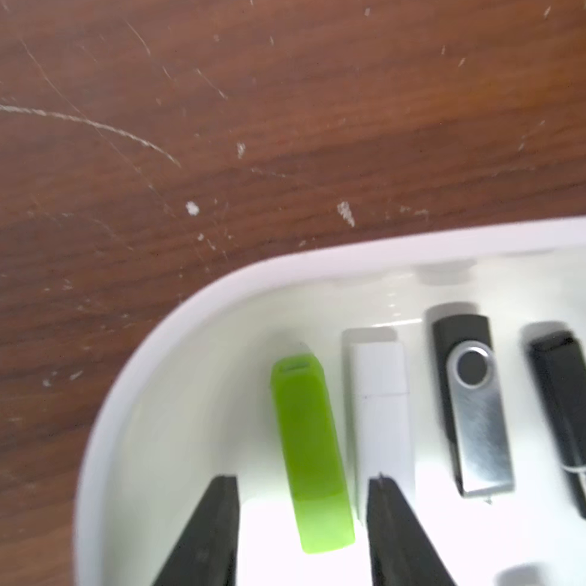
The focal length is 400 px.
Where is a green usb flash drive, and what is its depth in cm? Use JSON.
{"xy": [310, 449], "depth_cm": 12.6}
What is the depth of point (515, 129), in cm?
15.0
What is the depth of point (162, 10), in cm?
15.3
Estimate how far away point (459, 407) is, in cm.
13.1
